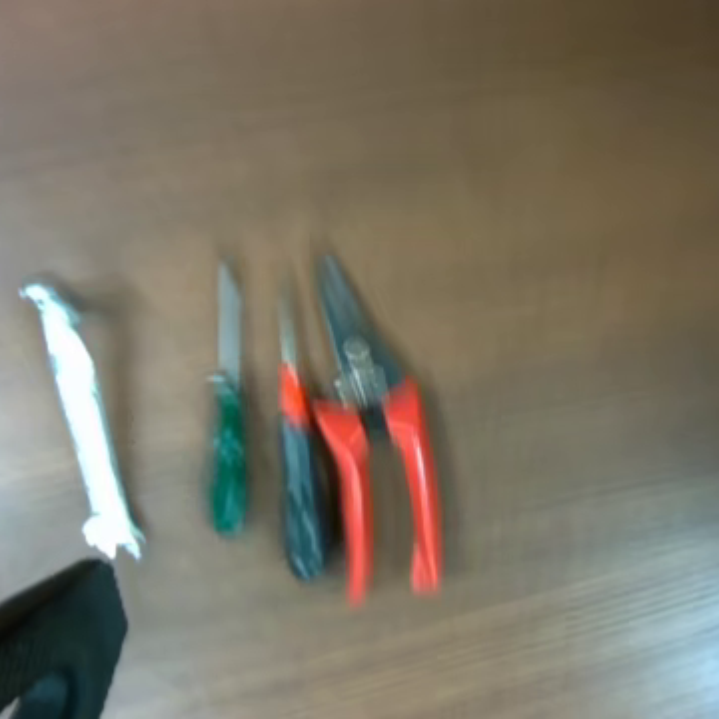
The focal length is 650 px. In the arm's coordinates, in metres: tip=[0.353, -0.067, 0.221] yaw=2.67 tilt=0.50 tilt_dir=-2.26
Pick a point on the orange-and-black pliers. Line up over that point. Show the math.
Orange-and-black pliers: at (378, 406)
Where the gripper would land: (378, 454)
Gap right in the image ≈ -0.001 m
Gap up in the image ≈ 0.024 m
Image right, in the arm's axes = (cos(yaw), sin(yaw)) = (cos(2.67), sin(2.67)) = (-0.891, 0.454)
Image up, in the arm's axes = (-sin(yaw), cos(yaw)) = (-0.454, -0.891)
Move = gap right × image right + gap up × image up = -0.001 × (-0.891, 0.454) + 0.024 × (-0.454, -0.891) = (-0.010, -0.022) m
New position = tip + move = (0.353, -0.067) + (-0.010, -0.022) = (0.343, -0.089) m
Length of the move = √((-0.010)² + (-0.022)²) = 0.024 m
Already lined up (within 0.02 m)? 0.024 ≥ 0.02, so no
